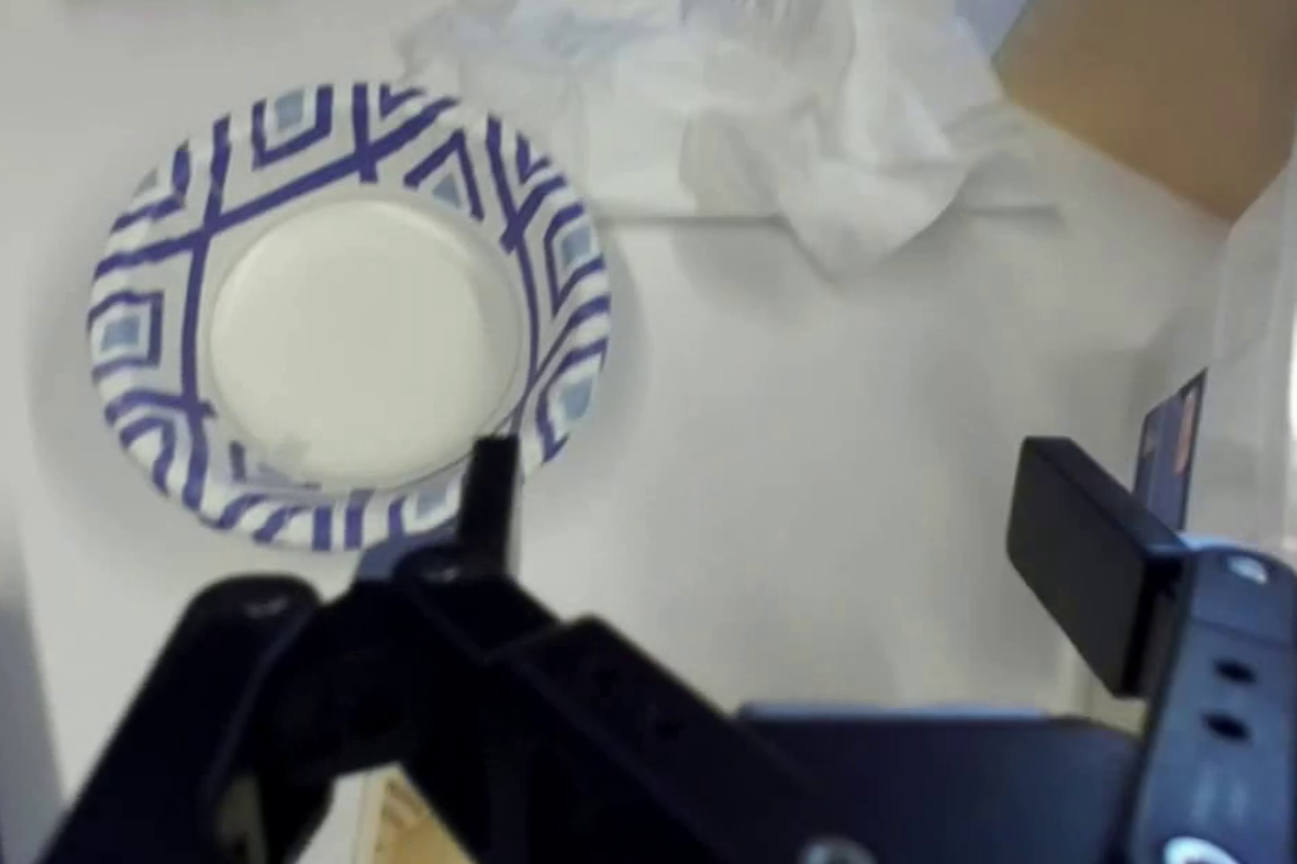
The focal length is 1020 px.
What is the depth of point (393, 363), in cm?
32.8
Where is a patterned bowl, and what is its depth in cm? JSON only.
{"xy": [360, 336], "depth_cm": 33.1}
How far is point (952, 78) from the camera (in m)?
0.348
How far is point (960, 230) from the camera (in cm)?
37.2
